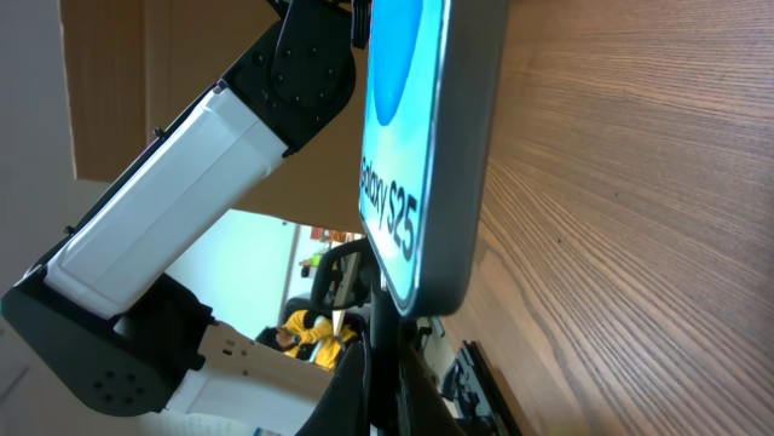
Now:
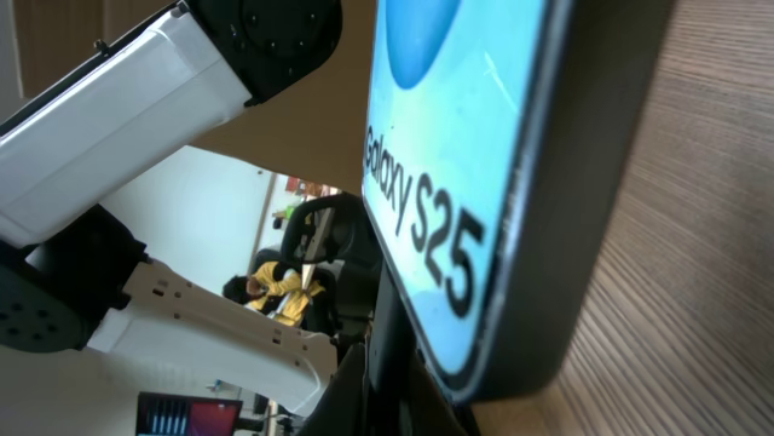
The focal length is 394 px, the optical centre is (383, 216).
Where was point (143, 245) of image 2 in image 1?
[209, 308]
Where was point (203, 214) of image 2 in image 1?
[233, 269]
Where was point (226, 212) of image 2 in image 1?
[254, 264]
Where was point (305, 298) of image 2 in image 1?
[337, 344]
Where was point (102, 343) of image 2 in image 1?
[180, 403]
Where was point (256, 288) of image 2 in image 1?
[287, 338]
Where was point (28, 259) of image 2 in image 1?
[116, 329]
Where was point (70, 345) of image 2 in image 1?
[154, 407]
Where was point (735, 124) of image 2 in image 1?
[759, 153]
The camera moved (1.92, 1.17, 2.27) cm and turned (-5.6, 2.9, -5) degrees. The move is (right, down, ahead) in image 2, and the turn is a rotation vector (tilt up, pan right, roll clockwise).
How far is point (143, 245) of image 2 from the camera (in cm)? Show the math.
In image 1: (209, 308)
Lens distortion: small
Without the rotation = (209, 308) rotated by (5.6, -2.9, 5) degrees = (182, 254)
Shift in x = 182 - 143 = 39 px
Pixels from centre = 182 - 383 = -201 px
Depth = (focal length * move right - pixels from centre * move ahead) / shift = (394 * 1.92 - (-201) * 2.27) / 39 = (756.48 - (-456.27)) / 39 = 1212.75 / 39 = 31.1 cm
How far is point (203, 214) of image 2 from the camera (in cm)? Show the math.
In image 1: (233, 269)
Lens distortion: small
Without the rotation = (233, 269) rotated by (5.6, -2.9, 5) degrees = (208, 217)
Shift in x = 208 - 203 = 5 px, too small to triangulate
Estimated depth: about 226.7 cm
